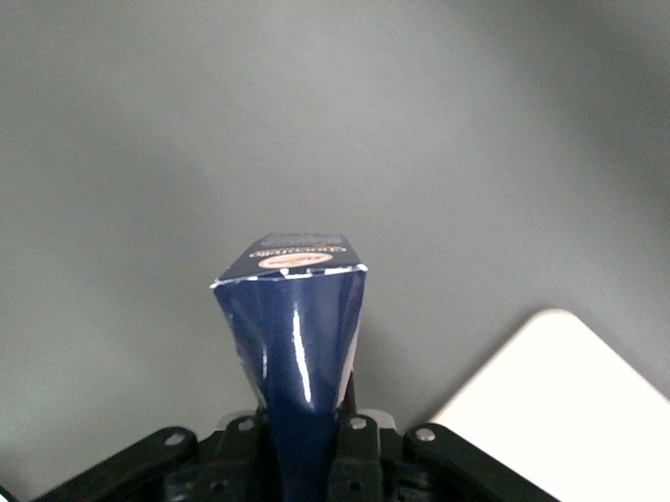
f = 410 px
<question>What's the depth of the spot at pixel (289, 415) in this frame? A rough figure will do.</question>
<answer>4 inches.</answer>
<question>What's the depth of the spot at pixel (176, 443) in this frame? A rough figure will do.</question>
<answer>4 inches.</answer>
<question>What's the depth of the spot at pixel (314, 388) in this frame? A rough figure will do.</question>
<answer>4 inches.</answer>
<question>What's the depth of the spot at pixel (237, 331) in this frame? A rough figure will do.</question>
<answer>4 inches.</answer>
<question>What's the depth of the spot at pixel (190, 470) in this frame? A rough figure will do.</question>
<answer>4 inches.</answer>
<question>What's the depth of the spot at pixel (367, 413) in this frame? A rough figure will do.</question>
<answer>5 inches.</answer>
